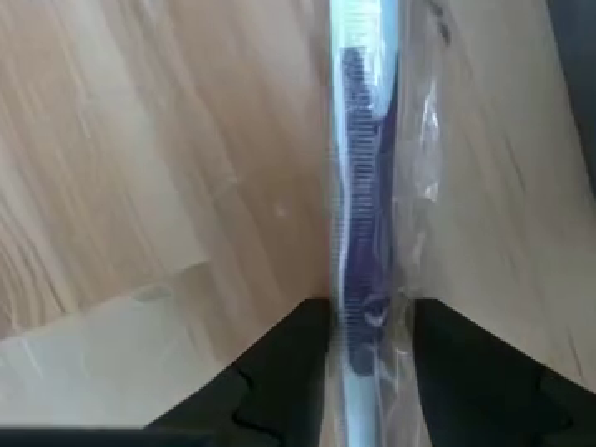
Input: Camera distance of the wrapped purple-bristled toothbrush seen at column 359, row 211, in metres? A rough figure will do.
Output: Approximately 0.10 metres.
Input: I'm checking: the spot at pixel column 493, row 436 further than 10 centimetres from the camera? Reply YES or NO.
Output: NO.
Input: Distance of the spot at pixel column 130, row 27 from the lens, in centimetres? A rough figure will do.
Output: Approximately 10 centimetres.
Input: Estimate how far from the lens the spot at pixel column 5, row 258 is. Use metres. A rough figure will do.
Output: Approximately 0.10 metres.
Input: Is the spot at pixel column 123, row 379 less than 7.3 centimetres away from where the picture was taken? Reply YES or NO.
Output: NO.
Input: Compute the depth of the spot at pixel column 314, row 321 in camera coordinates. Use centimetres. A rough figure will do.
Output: Approximately 9 centimetres.
